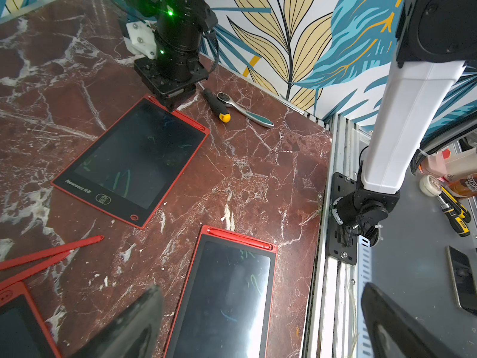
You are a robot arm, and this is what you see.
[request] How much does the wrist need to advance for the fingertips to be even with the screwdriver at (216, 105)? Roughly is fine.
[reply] 40 centimetres
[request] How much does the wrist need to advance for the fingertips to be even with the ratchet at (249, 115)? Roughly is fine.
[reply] 44 centimetres
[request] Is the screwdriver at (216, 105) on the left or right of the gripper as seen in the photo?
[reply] left
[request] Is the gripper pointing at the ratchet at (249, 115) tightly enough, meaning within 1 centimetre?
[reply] no
